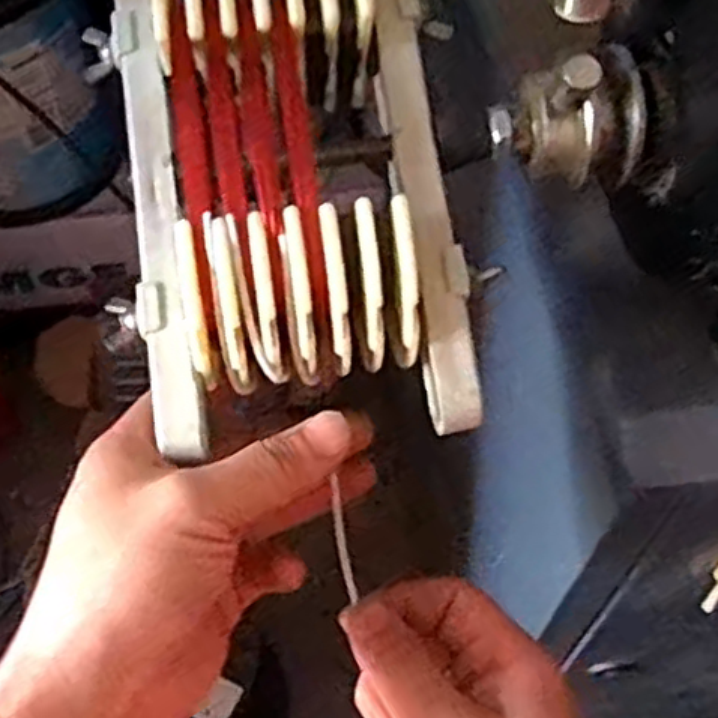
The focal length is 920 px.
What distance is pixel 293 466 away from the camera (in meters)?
0.29

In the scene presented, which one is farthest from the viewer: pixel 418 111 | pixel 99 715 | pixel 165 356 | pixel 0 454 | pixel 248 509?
pixel 0 454

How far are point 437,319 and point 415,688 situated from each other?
0.423 ft

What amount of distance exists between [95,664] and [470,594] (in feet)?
0.51

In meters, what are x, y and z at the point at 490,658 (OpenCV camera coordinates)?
(0.046, 0.106, 0.325)

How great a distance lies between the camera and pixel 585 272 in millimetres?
410

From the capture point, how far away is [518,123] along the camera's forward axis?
13.51 inches

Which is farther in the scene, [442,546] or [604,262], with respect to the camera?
[442,546]

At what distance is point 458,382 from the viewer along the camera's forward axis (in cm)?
31.5

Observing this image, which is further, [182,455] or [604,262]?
[604,262]

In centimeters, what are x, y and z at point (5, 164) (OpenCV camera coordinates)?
(-32.9, -18.1, 83.9)

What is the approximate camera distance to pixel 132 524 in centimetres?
26.0

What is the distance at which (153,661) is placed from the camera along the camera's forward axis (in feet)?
0.84

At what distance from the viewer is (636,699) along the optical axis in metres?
0.74

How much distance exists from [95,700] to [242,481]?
0.247 feet

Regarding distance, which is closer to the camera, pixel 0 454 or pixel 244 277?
pixel 244 277

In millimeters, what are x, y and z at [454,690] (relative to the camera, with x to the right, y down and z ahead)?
(33, 115, 319)

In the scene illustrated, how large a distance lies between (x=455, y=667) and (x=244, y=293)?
0.15 metres

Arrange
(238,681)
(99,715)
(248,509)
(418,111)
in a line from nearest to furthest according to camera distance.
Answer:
(99,715)
(248,509)
(418,111)
(238,681)

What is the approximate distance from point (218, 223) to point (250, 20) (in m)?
0.08

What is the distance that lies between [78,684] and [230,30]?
0.709 ft

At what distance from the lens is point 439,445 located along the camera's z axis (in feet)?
3.38

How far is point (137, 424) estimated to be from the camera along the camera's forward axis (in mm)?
307
